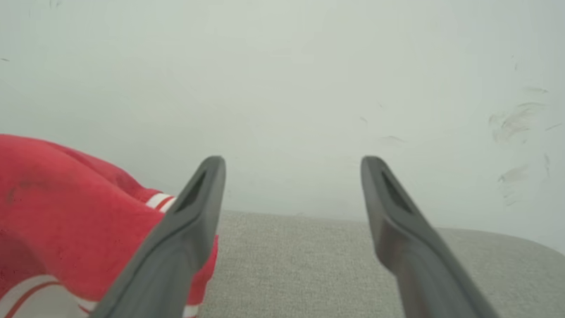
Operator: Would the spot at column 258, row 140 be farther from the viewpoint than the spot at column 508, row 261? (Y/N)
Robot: Y.
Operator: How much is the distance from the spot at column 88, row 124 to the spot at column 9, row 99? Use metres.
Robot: 0.148
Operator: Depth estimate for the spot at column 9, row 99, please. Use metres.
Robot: 0.599
